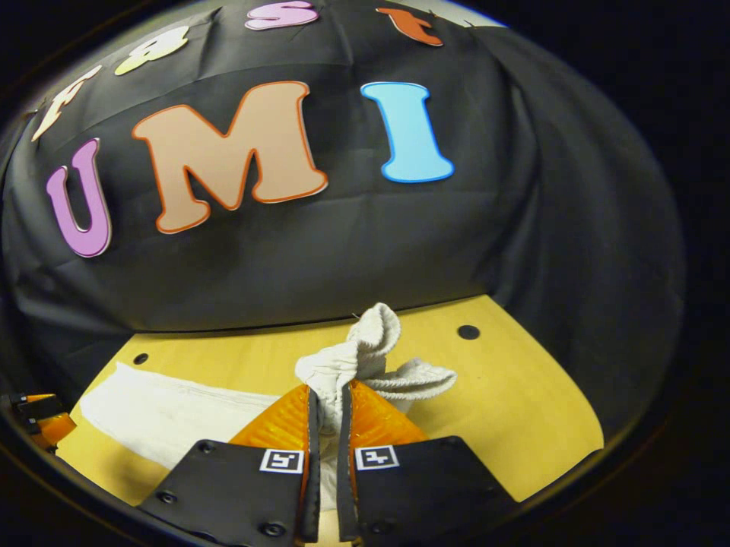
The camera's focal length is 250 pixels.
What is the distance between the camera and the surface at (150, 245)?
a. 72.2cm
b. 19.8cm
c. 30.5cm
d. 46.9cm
c
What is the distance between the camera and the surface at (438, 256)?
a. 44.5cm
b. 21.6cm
a
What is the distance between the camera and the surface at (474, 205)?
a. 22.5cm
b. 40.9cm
b
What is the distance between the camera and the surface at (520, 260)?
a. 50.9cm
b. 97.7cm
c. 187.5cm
a
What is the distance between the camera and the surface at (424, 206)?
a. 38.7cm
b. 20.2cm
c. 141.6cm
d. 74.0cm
a
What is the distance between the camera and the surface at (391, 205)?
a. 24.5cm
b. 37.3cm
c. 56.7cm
b
